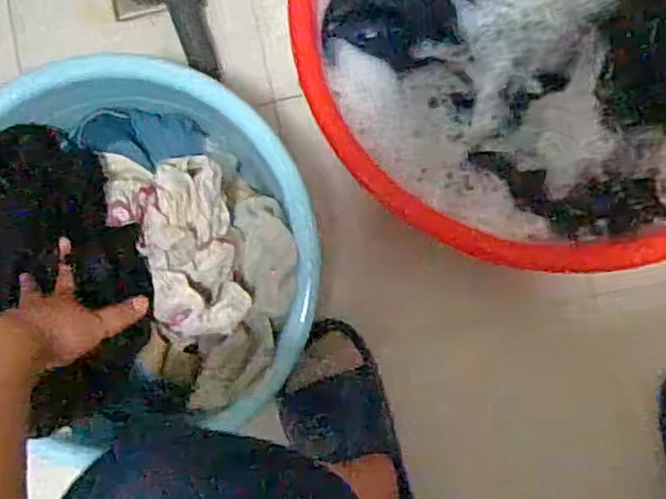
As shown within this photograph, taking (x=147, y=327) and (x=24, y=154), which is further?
(x=24, y=154)

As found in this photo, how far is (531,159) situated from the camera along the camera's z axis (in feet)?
2.00

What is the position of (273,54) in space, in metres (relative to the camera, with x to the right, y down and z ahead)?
(-0.072, -0.235, 0.815)

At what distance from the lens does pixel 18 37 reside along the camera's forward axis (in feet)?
2.64

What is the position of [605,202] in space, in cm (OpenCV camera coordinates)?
(23.7, -4.1, 60.7)

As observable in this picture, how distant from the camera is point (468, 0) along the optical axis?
2.146ft

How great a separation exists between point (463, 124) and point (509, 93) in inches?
2.04

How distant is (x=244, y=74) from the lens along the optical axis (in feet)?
2.65

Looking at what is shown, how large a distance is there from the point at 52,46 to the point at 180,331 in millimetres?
434

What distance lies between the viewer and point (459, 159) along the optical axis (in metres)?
0.64

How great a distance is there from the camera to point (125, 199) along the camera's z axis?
60.1 centimetres

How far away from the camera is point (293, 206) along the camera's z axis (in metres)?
0.62

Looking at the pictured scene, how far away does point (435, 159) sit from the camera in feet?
2.11

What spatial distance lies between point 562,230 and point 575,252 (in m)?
0.02

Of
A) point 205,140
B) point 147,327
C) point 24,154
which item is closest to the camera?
point 147,327

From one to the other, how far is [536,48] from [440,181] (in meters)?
0.16

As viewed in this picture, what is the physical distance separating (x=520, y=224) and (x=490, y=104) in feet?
0.39

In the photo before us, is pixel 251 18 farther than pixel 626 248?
Yes

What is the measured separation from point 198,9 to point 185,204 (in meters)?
0.33

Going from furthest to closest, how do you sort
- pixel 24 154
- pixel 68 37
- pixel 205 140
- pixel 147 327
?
pixel 68 37 → pixel 205 140 → pixel 24 154 → pixel 147 327

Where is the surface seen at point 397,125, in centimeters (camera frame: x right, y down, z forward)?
(6.0, -11.8, 64.9)

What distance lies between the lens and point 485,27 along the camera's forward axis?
2.143 feet
